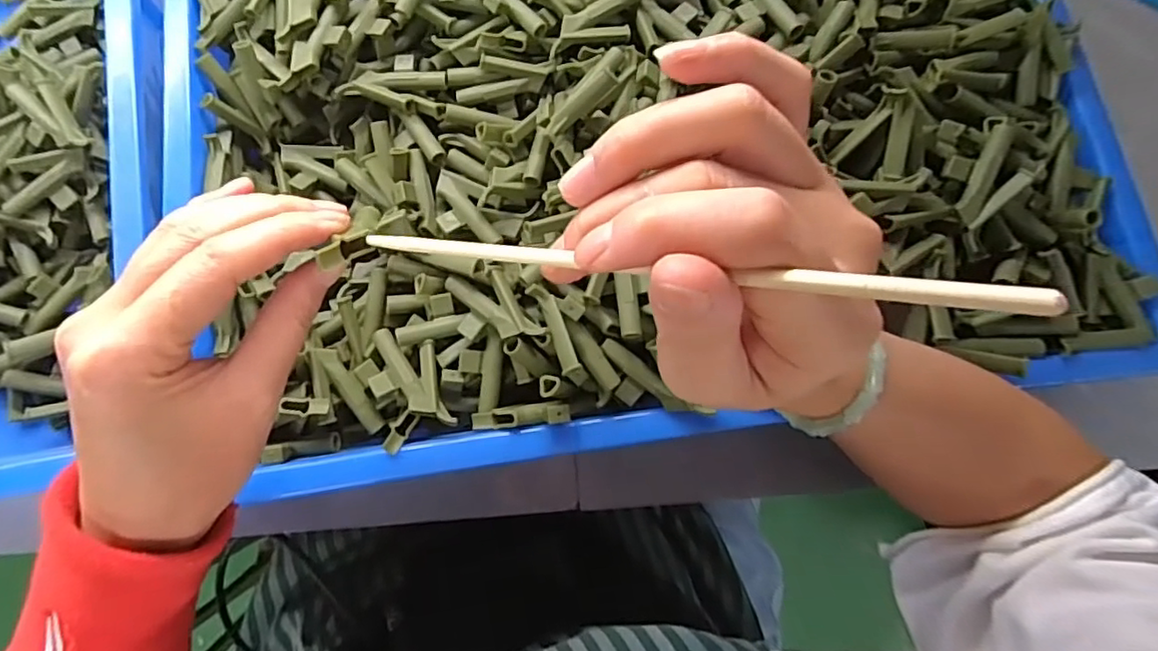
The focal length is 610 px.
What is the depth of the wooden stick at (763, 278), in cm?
16.4
